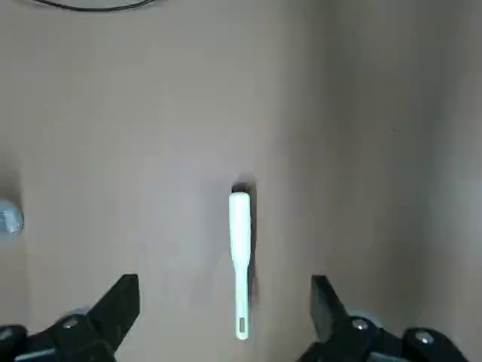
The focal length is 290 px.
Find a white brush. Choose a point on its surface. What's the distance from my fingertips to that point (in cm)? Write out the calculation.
Where the fingertips would meet: at (226, 280), depth ≈ 15.6 cm
White brush: at (239, 213), depth ≈ 54.3 cm
Ahead = object depth − fingertip depth = 54.3 − 15.6 = 38.7 cm
Right of the fingertips ≈ 0.4 cm
Down from the fingertips ≈ 0.1 cm
Straight-line distance = √(ahead² + right² + down²) = √(38.7² + 0.4² + 0.1²) = 38.7 cm
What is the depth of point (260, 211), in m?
0.59
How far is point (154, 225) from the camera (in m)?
0.60
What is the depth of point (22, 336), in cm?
9.5
